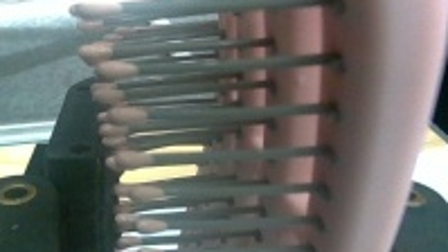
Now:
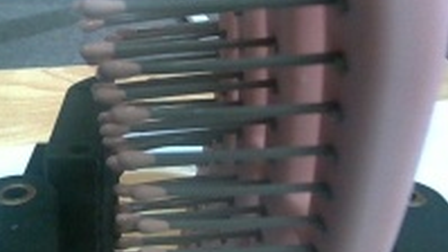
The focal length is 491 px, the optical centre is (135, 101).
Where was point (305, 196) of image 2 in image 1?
moved
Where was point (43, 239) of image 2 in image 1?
on the gripper
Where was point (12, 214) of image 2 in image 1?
on the gripper
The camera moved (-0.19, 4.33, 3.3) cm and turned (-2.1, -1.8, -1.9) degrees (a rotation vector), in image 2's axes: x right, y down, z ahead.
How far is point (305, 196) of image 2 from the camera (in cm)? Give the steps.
Match in image 1: it moved, so can't triangulate
Depth ≈ 6.2 cm
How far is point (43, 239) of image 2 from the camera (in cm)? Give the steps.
Match in image 1: it moves with the camera, so can't triangulate
Depth ≈ 6.5 cm
